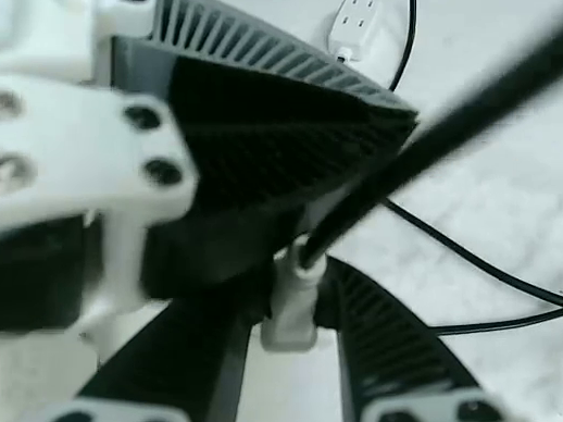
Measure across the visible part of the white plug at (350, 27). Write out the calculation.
Physical span ≈ 3.2 cm
Opposite edges: (335, 21), (374, 36)
Apparent span = sqrt((374 - 335)^2 + (36 - 21)^2) = 42 px
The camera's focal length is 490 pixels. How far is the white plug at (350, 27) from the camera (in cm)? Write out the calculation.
Depth = focal length * physical span / apparent span = 490 * 3.2 / 42 = 37.3 cm
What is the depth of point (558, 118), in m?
0.32
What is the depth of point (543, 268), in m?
0.27
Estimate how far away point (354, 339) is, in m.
0.10
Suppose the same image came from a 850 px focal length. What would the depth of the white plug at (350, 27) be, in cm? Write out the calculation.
Depth = focal length * physical span / apparent span = 850 * 3.2 / 42 = 64.8 cm
